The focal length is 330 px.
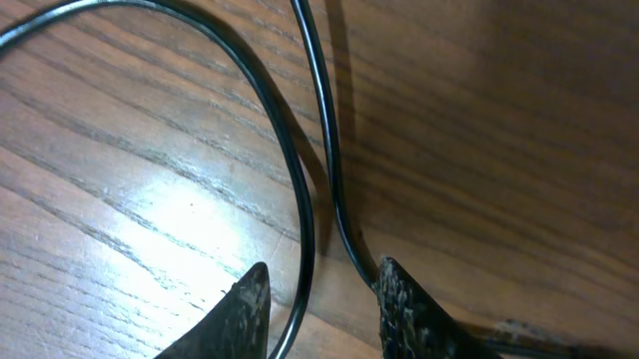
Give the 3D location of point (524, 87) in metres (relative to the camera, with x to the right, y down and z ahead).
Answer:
(0.070, -0.030, 0.107)

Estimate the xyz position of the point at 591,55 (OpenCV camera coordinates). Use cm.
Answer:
(9.0, -4.0, 10.5)

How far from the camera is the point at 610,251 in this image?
0.120 metres

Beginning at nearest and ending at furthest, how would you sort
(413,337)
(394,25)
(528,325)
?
(413,337) → (394,25) → (528,325)

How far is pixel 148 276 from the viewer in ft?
0.409

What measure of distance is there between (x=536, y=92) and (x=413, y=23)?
48 millimetres

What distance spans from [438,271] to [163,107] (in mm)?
117

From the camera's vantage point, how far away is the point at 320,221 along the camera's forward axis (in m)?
0.119

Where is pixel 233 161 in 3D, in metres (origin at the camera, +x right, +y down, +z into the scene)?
(-0.029, -0.006, 0.114)

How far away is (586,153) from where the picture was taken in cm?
11.2

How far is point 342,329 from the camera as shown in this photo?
5.08 inches

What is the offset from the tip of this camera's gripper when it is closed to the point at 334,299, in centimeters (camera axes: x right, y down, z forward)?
(0.7, 1.3, 3.1)

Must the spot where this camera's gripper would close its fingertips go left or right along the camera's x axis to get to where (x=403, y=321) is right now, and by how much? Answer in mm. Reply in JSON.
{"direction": "right", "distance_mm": 18}

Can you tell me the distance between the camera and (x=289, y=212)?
0.118 meters

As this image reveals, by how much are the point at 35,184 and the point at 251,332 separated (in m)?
0.101

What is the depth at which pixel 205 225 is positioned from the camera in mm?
120

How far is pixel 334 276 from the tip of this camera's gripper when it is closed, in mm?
30

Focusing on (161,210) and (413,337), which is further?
(161,210)

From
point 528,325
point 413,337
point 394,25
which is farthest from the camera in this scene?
point 528,325

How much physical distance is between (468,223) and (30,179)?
0.161 metres

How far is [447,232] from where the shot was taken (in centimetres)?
11.9

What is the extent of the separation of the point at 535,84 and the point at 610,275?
0.080 m

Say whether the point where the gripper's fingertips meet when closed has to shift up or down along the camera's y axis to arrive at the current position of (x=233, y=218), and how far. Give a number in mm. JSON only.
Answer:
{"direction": "up", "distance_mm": 20}

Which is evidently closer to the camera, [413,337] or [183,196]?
[413,337]

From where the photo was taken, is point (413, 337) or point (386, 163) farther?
point (386, 163)

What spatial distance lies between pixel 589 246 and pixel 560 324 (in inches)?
1.33

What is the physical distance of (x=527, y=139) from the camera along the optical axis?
11.1cm
